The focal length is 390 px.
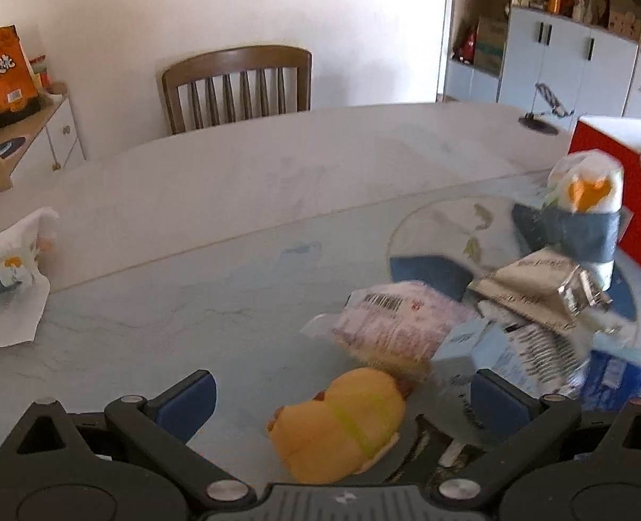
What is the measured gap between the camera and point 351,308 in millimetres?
247

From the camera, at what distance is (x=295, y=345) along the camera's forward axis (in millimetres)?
272

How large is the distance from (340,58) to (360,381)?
1.283m

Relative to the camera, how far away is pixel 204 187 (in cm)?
45.4

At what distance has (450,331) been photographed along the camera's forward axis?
0.700ft

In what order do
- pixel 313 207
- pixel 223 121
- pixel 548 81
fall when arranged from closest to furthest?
pixel 313 207, pixel 223 121, pixel 548 81

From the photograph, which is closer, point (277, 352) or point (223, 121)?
point (277, 352)

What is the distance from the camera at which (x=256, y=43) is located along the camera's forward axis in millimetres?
1077

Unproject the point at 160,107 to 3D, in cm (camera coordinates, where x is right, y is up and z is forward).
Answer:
(-48.6, 46.1, 105.3)

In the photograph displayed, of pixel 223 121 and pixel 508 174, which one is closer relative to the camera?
pixel 508 174

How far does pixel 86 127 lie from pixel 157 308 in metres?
0.979

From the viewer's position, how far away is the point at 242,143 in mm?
545

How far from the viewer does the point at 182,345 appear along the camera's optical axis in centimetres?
27.4

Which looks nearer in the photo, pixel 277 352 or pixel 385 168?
pixel 277 352

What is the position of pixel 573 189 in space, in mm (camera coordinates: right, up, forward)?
(190, 57, 251)

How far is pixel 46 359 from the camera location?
0.254 metres

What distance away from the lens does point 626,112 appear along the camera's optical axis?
4.875ft

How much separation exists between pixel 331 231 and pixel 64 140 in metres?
0.884

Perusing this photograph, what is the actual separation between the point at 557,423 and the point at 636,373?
18.2cm

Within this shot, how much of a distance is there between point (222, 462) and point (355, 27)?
1.346m

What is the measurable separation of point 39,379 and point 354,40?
4.359ft

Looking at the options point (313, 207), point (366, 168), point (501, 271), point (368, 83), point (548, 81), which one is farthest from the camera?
point (548, 81)

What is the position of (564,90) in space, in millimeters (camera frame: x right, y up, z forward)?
(1382, 1015, 1801)
